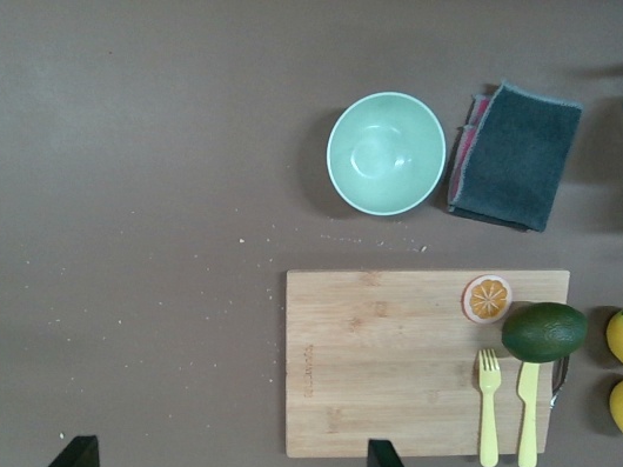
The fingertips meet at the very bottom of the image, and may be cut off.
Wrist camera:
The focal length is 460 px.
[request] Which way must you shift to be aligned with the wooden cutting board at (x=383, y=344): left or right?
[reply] Hmm, right.
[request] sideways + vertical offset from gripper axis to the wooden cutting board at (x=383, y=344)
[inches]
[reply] You'd move 6.0in to the right and 2.1in down.
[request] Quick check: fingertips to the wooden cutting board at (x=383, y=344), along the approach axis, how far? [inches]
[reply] 14.6in from the fingertips.
